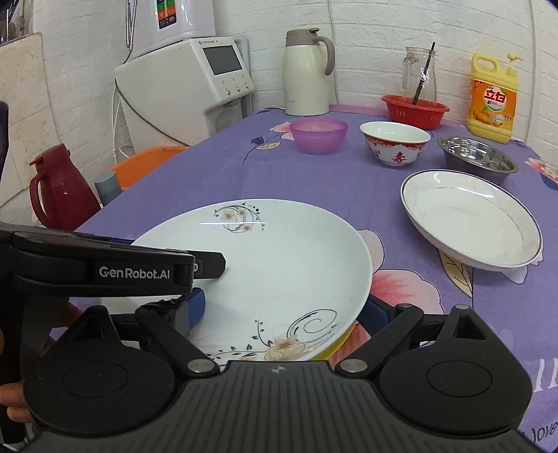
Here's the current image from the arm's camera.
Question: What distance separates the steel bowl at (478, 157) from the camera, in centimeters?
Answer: 32.6 cm.

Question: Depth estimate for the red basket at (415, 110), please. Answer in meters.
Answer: 0.501 m.

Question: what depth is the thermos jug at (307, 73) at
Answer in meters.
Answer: 0.605 m.

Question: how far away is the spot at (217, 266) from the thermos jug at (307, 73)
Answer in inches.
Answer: 24.8 in.

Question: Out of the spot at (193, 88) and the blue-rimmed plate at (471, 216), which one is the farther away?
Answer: The spot at (193, 88).

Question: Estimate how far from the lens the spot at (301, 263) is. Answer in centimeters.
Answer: 17.0 cm.

